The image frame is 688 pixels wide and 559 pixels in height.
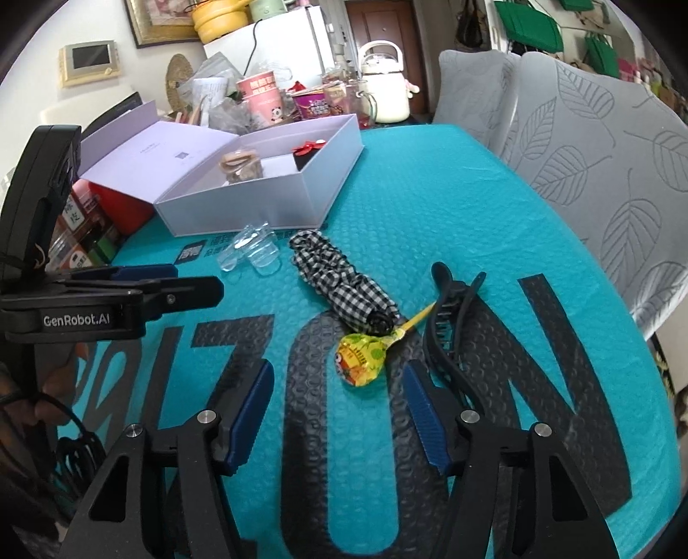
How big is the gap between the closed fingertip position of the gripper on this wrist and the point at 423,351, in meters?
0.048

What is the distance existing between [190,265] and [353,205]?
0.183 metres

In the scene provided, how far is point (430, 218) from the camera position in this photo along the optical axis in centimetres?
21.9

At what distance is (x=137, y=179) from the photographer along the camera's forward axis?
10.96 inches

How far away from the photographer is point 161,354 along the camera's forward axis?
0.584 feet

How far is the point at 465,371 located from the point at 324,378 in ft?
0.261

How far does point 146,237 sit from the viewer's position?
1.127 ft

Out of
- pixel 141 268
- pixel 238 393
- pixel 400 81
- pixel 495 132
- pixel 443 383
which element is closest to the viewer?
pixel 238 393

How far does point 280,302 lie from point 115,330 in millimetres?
121

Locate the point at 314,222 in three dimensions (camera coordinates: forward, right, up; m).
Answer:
(0.238, -0.022, 0.065)

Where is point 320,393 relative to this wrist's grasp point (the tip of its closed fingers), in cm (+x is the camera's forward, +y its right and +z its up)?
(0.9, -1.1, -1.9)

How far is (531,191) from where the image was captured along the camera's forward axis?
20.8cm

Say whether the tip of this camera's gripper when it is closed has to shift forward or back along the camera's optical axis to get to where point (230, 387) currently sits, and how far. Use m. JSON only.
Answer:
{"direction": "forward", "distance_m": 0.020}

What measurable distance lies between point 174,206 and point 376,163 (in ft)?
0.856

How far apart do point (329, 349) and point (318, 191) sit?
150 millimetres

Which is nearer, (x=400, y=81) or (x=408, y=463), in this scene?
(x=408, y=463)

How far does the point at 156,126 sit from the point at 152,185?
23.1cm

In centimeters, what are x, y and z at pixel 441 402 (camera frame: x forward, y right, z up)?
(8.2, 3.6, -3.8)

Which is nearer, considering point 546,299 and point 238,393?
point 238,393

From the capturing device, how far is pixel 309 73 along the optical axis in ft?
2.569

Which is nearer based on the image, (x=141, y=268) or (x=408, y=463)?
(x=408, y=463)

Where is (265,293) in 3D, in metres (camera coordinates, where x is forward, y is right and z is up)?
(0.198, -0.056, 0.000)

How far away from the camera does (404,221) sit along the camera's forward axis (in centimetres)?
22.4

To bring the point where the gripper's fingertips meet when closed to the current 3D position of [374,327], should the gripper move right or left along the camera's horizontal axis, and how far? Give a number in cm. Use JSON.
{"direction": "right", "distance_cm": 1.9}

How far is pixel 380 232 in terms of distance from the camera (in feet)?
0.719

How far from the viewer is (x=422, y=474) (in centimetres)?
9.9

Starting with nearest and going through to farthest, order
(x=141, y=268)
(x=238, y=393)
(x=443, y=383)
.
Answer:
(x=238, y=393)
(x=443, y=383)
(x=141, y=268)
